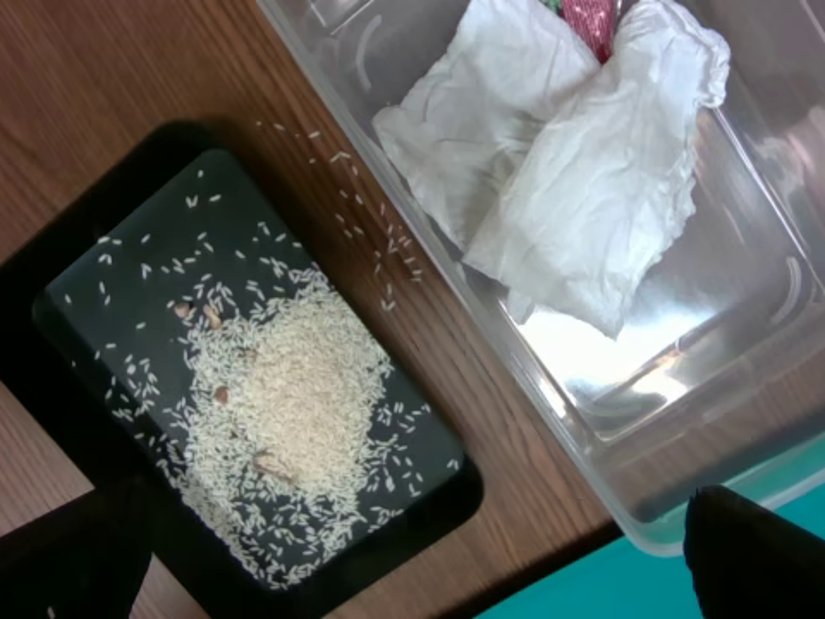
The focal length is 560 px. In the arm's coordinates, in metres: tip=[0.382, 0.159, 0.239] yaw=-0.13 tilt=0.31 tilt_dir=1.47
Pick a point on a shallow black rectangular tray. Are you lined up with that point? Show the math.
Shallow black rectangular tray: at (36, 341)
Going straight down, the gripper lands at: (426, 308)
Offset right in the image: about -0.240 m
Offset up in the image: about -0.022 m
Image right, in the arm's axes = (cos(yaw), sin(yaw)) = (cos(-0.13), sin(-0.13)) = (0.992, -0.130)
Image up, in the arm's axes = (-sin(yaw), cos(yaw)) = (0.130, 0.992)
Move = offset right * image right + offset up * image up = -0.240 * (0.992, -0.130) + (-0.022) * (0.130, 0.992) = (-0.241, 0.009) m
Goal = tip + move = (0.382, 0.159) + (-0.241, 0.009) = (0.141, 0.168) m
Distance to move = sqrt((-0.241)^2 + 0.009^2) = 0.241 m
Lined up (within 0.02 m)? 0.241 >= 0.02, so no
